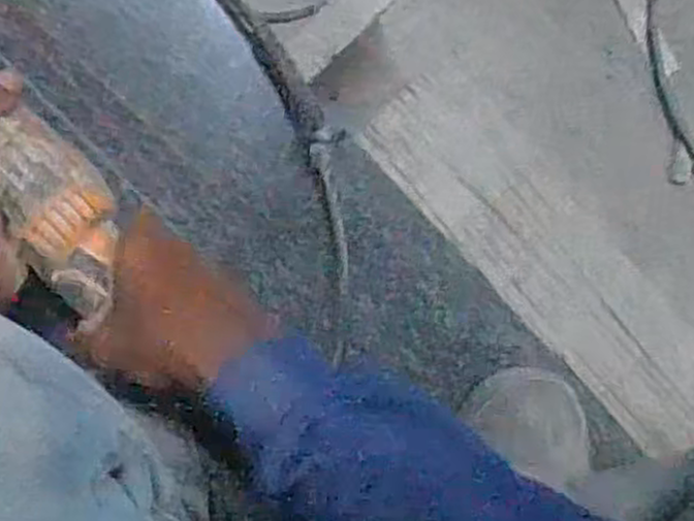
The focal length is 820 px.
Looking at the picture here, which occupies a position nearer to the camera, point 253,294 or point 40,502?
point 40,502

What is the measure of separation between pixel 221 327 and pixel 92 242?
5.68 inches

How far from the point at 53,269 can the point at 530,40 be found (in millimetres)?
493

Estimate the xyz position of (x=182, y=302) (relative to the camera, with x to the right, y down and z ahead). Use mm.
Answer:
(-118, 30, 585)

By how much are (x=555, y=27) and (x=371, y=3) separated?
0.722ft

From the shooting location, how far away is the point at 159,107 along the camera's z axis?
576mm

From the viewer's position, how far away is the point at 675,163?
2.517 ft

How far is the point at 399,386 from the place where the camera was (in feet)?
1.964

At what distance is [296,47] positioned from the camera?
0.598 meters

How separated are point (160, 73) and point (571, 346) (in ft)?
1.218

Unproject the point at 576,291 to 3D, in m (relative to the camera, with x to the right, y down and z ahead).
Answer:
(0.180, 0.024, 0.641)

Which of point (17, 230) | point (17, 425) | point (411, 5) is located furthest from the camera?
point (411, 5)

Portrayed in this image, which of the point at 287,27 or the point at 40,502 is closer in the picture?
the point at 40,502

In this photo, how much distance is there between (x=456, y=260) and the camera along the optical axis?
0.607 meters

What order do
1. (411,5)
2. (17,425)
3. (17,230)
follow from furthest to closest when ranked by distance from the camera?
(411,5), (17,230), (17,425)

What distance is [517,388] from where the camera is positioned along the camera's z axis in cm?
58.5

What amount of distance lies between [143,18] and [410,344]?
298 millimetres

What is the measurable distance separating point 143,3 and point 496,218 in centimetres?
29.8

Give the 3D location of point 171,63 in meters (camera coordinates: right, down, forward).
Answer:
(-0.122, -0.138, 0.576)

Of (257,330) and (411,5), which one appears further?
(411,5)

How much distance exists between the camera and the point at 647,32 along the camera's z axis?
2.474 feet

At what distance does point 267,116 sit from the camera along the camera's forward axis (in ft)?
1.923

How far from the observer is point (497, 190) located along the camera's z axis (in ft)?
2.046
